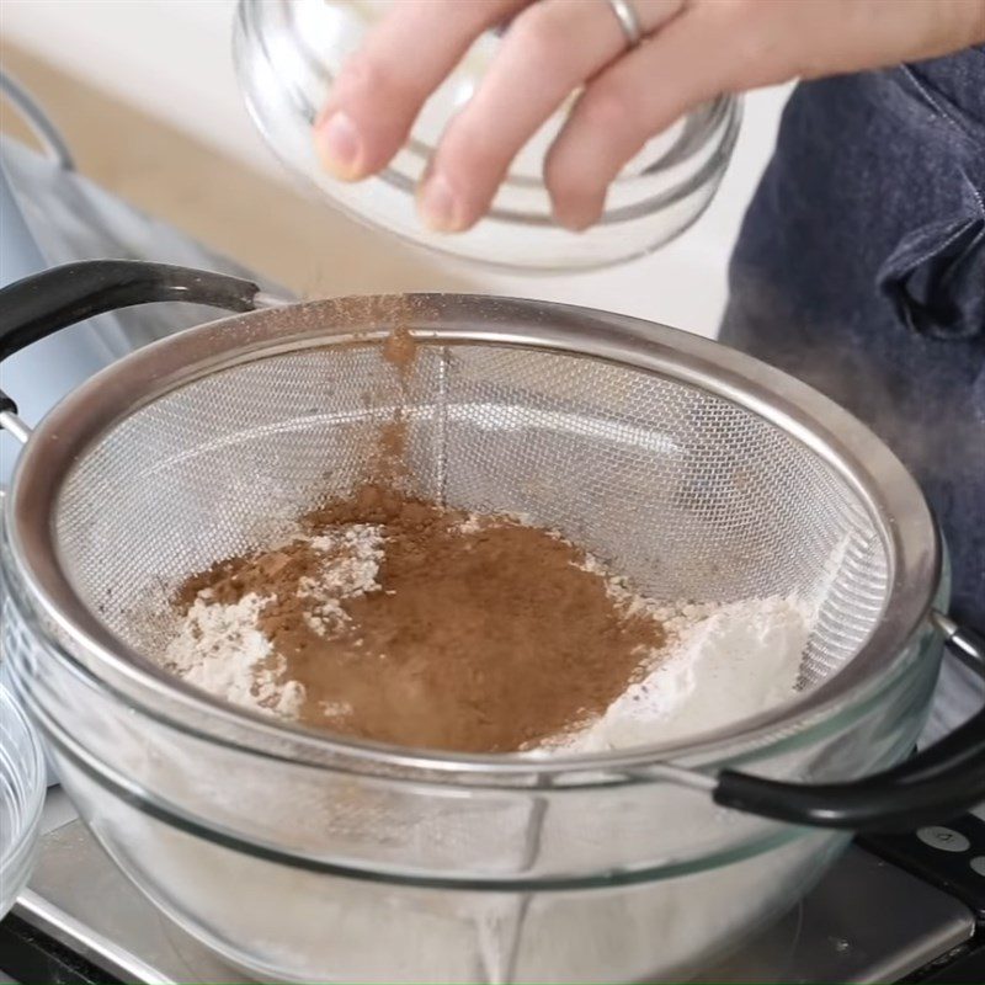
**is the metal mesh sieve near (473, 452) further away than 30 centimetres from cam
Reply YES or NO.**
YES.

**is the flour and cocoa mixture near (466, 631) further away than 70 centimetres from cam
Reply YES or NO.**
NO.

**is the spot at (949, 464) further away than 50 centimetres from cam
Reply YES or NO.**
YES.

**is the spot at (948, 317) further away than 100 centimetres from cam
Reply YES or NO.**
NO.

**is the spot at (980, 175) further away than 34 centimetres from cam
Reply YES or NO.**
YES.

